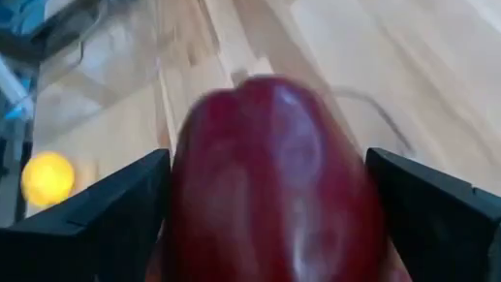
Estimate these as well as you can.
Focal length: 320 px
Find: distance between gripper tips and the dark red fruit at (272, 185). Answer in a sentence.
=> The gap between the jaw tips and the dark red fruit at (272, 185) is about 1.2 in.
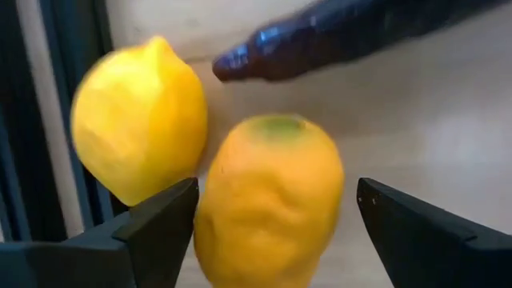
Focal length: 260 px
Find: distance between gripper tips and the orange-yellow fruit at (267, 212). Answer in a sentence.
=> The gap between the jaw tips and the orange-yellow fruit at (267, 212) is about 1.2 in.
